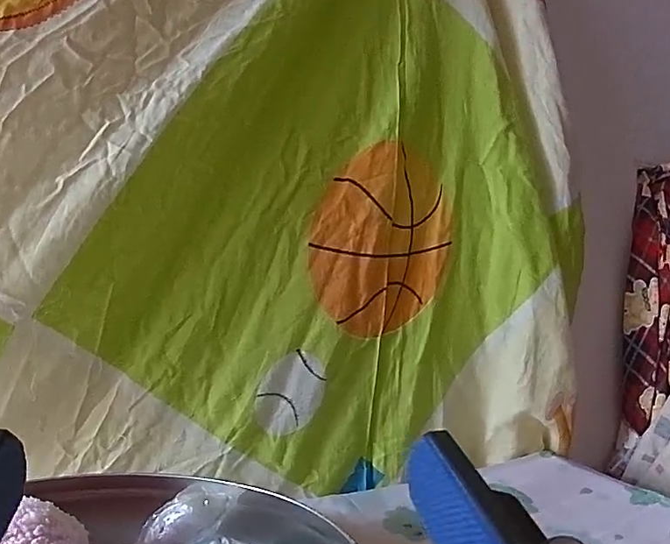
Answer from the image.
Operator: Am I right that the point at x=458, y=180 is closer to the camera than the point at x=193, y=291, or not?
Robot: no
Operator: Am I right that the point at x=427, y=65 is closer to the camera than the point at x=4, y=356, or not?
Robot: no
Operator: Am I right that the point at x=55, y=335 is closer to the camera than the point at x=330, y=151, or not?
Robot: yes
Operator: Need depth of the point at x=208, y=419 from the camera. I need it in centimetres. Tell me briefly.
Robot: 41.7cm, roughly.
